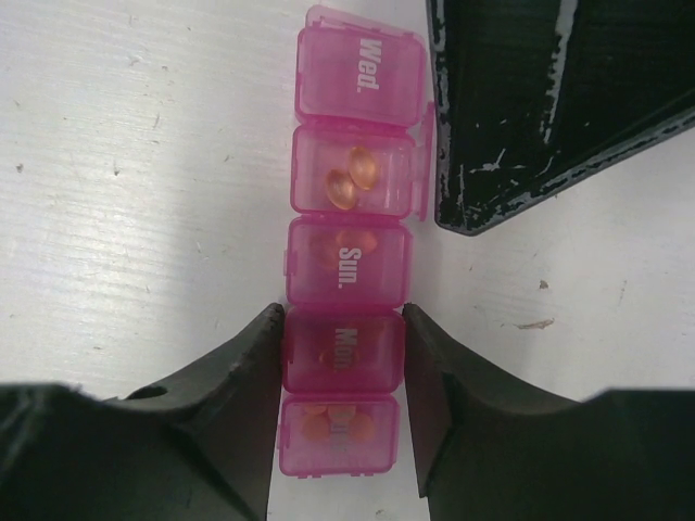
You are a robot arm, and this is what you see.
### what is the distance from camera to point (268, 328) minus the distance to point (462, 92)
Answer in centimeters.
2.9cm

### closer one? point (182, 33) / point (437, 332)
Point (437, 332)

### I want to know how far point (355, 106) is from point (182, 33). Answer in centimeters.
6.4cm

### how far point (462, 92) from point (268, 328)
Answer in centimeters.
7.7cm

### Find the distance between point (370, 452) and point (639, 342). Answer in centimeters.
12.5cm

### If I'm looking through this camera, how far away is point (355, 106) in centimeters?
12.5cm

